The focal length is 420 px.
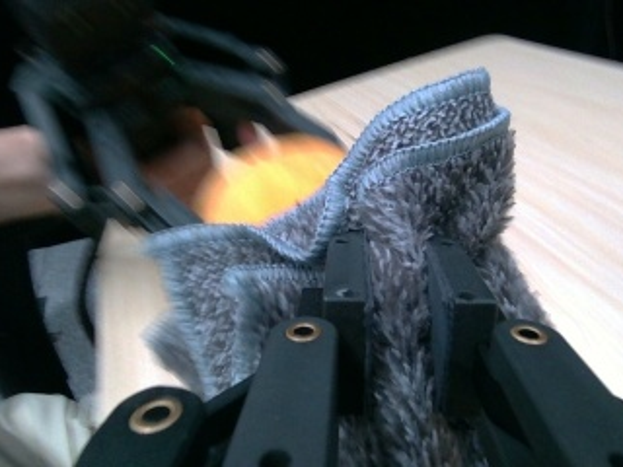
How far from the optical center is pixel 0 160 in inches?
11.63

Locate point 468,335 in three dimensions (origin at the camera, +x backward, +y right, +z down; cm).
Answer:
(-7.0, 2.7, 1.7)

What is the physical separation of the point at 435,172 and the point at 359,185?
0.018 m

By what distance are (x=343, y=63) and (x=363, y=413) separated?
876mm

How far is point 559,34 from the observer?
128.4cm

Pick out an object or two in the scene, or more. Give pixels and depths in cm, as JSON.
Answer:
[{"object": "grey towel", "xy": [402, 205], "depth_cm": 9.4}]

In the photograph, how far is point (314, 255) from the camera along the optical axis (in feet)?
0.326

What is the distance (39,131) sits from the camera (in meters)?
0.177

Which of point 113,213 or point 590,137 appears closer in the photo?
point 113,213

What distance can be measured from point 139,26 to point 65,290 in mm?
1396

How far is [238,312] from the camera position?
101 mm

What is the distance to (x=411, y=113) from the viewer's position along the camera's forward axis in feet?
0.319

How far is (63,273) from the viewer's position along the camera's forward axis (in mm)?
1434

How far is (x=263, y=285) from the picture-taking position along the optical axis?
0.323ft

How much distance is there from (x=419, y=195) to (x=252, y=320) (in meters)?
0.047

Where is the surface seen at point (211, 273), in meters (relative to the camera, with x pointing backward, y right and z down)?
(-0.110, -0.025, 0.010)

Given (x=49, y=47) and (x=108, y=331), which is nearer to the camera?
(x=49, y=47)
